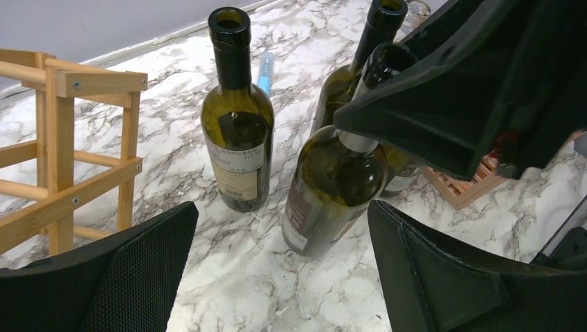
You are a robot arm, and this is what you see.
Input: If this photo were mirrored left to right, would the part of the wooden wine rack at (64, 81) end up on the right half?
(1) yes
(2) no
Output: (1) yes
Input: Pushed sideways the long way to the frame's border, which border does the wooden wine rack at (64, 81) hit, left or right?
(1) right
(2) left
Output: (1) right
